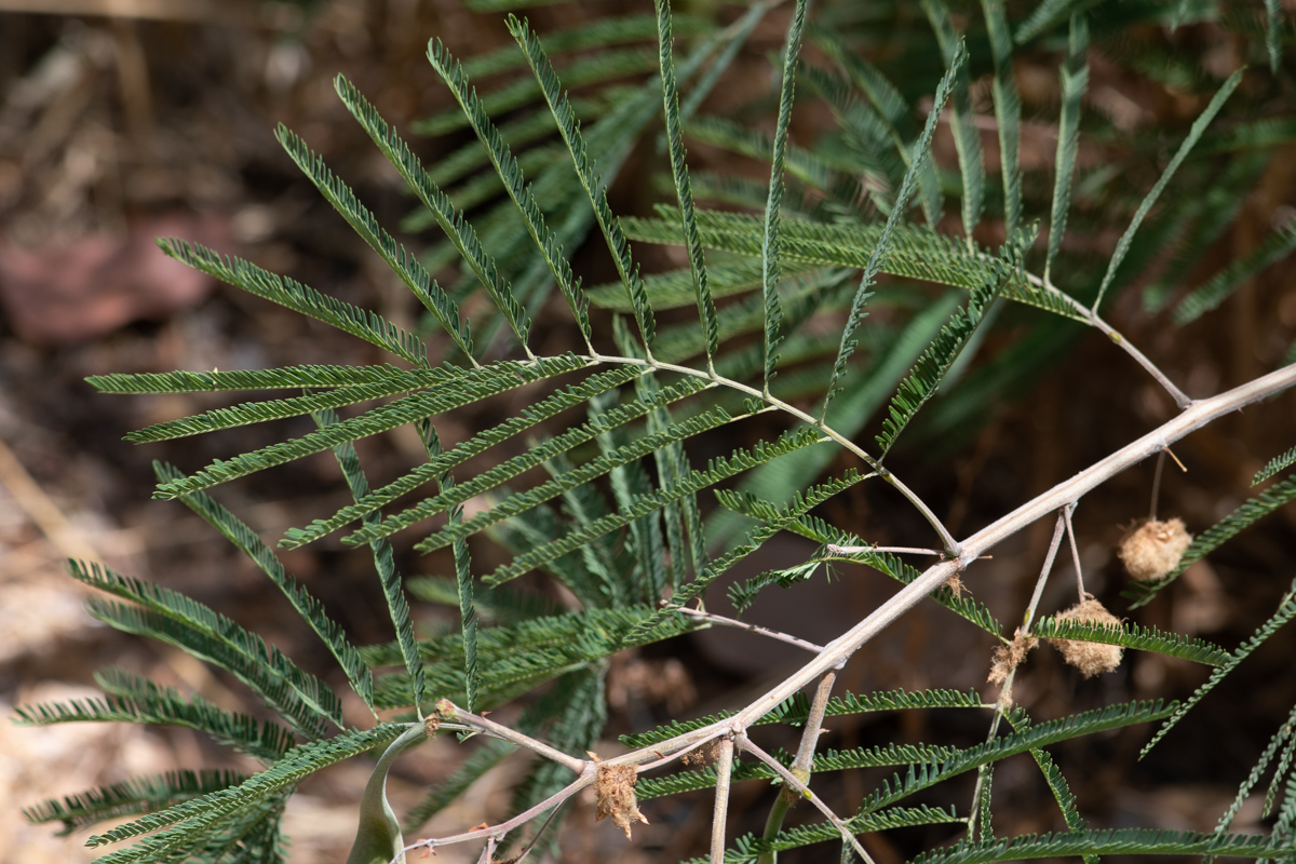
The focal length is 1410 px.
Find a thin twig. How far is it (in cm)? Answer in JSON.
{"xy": [806, 419], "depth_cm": 18.5}
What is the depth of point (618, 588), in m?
0.227
